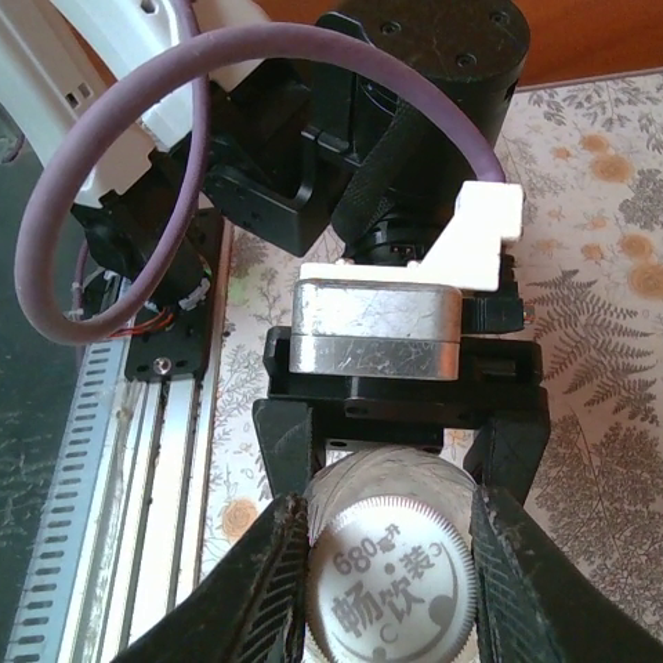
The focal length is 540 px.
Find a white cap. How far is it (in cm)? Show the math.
Location: (391, 583)
Endpoints: (308, 579), (474, 579)
Apparent span = 474 - 308 = 166 px
Actual span ≈ 2.6 cm
Distance = focal length * actual span / apparent span = 540 * 2.6 / 166 = 8.5 cm
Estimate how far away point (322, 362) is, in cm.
12.9
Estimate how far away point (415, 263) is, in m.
0.142
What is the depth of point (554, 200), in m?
0.533
